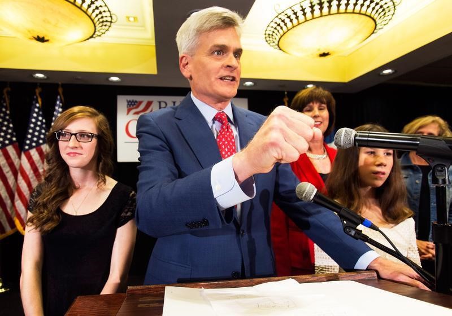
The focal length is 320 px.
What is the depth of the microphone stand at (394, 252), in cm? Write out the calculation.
Opposite edges: (337, 213), (433, 277)
Physical size across the line of sight ≈ 28.2 cm
Size in the image = √((433 − 337)² + (277 − 213)²) = 115 px
Depth = focal length × physical size ÷ size in the image = 320 × 28.2 ÷ 115 = 78.5 cm
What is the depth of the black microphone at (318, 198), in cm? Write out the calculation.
Opposite edges: (296, 186), (378, 228)
Physical size across the line of sight ≈ 23.5 cm
Size in the image = √((378 − 296)² + (228 − 186)²) = 92 px
Depth = focal length × physical size ÷ size in the image = 320 × 23.5 ÷ 92 = 81.7 cm
